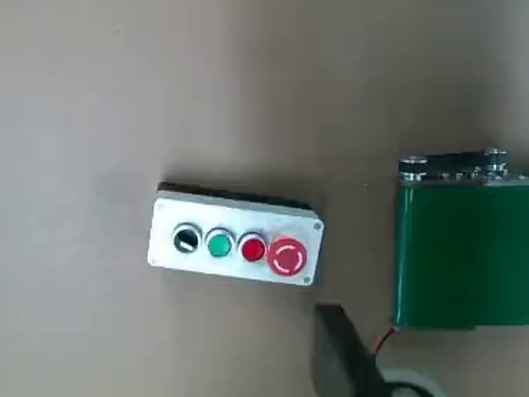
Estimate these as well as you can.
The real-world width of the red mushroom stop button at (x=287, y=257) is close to 3.8cm.
